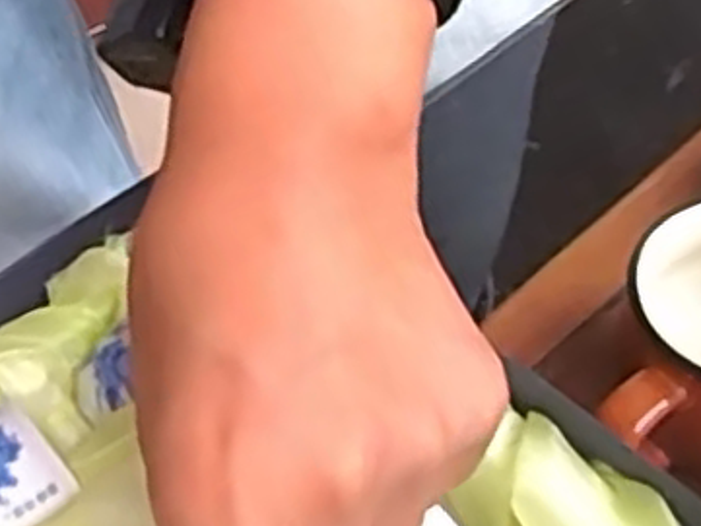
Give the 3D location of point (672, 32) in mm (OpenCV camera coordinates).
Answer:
(143, -102, 507)

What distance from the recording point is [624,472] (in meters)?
0.285

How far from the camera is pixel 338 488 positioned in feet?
0.729

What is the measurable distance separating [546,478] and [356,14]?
12.1 centimetres

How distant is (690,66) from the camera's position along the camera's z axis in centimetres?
48.7

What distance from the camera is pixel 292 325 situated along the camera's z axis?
0.235 m

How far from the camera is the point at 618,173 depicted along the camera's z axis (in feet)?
1.461

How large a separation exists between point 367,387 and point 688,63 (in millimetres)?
312

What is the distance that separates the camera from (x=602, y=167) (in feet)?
1.483

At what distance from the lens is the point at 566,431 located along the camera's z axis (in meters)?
0.296

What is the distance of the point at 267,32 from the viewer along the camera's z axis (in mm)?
252

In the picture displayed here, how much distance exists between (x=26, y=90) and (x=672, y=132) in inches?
10.05

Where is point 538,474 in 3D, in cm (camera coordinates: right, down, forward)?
(4.6, 5.1, 29.0)

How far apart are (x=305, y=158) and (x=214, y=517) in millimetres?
76

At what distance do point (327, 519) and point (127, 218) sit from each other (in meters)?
0.169

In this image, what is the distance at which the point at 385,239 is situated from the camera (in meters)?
0.254

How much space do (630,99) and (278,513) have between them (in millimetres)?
311

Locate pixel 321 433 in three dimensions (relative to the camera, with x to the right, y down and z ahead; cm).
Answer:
(-0.5, 3.1, 22.4)
